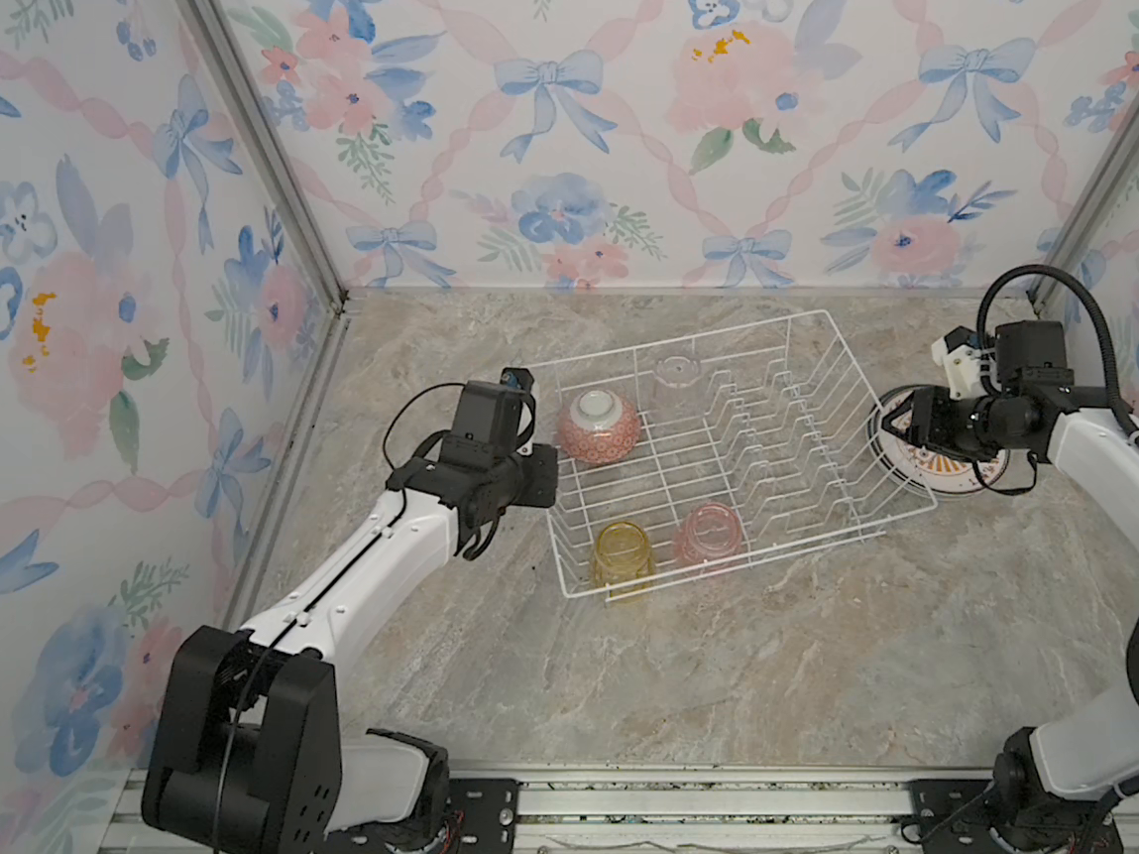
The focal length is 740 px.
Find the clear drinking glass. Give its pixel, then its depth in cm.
(686, 384), 97.4 cm
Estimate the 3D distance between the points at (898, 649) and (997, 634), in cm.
12.2
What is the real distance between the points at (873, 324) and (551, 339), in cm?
51.8
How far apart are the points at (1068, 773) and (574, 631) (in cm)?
51.0
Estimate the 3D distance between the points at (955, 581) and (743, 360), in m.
0.43
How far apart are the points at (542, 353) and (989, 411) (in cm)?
64.8
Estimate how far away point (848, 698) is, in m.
0.83
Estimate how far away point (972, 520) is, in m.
0.97
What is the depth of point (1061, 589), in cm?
91.5
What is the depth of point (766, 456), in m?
1.03
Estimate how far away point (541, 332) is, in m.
1.18
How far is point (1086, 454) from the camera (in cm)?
60.4
